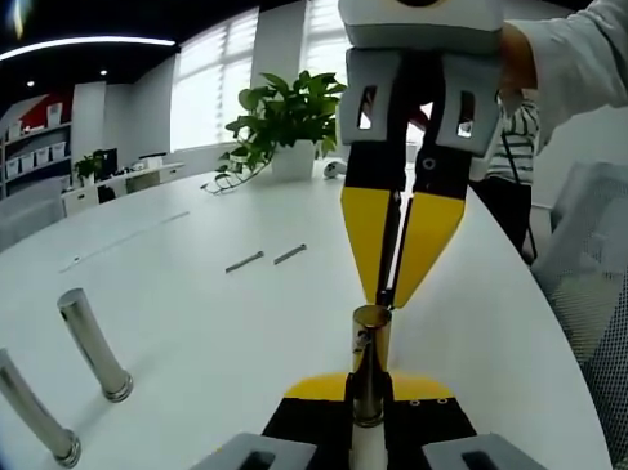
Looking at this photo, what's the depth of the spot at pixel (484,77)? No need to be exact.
4in.
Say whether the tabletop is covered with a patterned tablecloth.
No, it's plain white.
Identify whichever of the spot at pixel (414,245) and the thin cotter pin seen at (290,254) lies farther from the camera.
The thin cotter pin seen at (290,254).
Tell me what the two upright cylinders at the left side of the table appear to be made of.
They appear to be made of shiny, silvery metal.
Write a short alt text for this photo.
Two yellow-tipped grippers work on a metal cylinder over a white table in a bright office, with more metal parts and a potted plant nearby.
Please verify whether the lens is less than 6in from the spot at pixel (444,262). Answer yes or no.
No.
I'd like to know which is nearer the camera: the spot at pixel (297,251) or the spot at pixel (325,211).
The spot at pixel (297,251).
